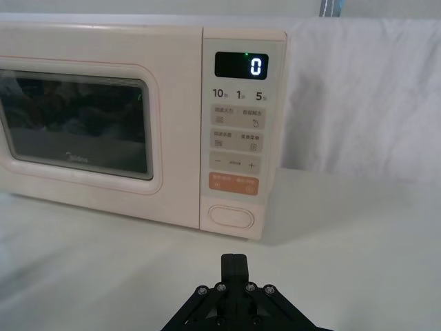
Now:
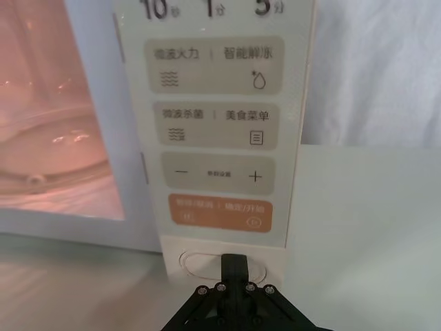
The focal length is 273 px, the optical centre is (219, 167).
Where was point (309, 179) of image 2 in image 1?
[290, 189]
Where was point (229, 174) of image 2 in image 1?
[239, 163]
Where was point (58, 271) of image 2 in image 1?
[131, 221]
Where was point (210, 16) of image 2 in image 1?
[239, 98]
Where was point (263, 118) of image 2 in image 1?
[256, 139]
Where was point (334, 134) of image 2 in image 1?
[316, 165]
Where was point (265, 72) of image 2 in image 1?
[258, 120]
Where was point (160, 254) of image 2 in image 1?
[192, 218]
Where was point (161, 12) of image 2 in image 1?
[220, 94]
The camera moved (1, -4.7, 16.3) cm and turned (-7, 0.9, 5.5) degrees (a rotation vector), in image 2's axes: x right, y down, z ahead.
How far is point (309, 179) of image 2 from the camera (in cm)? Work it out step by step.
Match in image 1: (290, 189)
Lens distortion: small
With the camera's turn undone = (290, 189) rotated by (7, -0.9, -5.5) degrees = (286, 149)
Disparity in y = 149 - 179 = -30 px
Pixels from centre = 149 - 167 = -18 px
Depth = (focal length * move down - pixels from centre * move ahead) / disparity = (273 * (-4.7) - (-18) * 16.3) / (-30) = (-1283.1 - (-293.4)) / (-30) = -989.7 / (-30) = 33.0 cm
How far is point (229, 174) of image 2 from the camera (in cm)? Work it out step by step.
Match in image 1: (239, 163)
Lens distortion: small
With the camera's turn undone = (239, 163) rotated by (7, -0.9, -5.5) degrees = (233, 128)
Disparity in y = 128 - 174 = -46 px
Pixels from centre = 128 - 167 = -39 px
Depth = (focal length * move down - pixels from centre * move ahead) / disparity = (273 * (-4.7) - (-39) * 16.3) / (-46) = (-1283.1 - (-635.7)) / (-46) = -647.4 / (-46) = 14.1 cm
